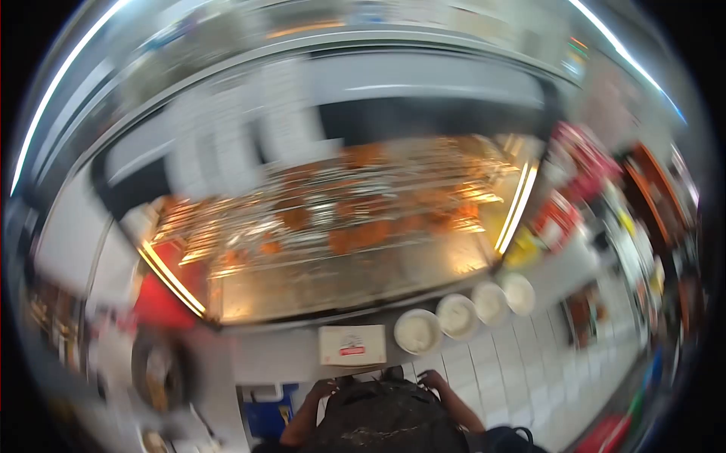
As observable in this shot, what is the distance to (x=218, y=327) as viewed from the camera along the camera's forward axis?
52.4 centimetres

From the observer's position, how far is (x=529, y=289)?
0.603m

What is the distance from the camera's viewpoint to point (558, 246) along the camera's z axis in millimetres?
707

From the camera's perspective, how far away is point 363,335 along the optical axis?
584 mm

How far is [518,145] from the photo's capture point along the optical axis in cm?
40.2

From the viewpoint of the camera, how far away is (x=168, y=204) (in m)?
0.373

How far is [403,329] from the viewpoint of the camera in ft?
1.924

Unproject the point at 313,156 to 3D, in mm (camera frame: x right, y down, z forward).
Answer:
(-51, -87, 250)

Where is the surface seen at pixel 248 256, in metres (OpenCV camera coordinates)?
(-0.295, 0.060, 0.574)

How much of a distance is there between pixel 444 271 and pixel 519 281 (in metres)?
0.303

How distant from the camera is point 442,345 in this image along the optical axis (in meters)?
1.238

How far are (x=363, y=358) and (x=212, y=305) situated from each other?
0.453 m

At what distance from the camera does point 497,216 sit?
2.018ft

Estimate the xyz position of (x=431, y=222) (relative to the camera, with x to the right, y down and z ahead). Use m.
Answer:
(0.193, -0.030, 0.604)
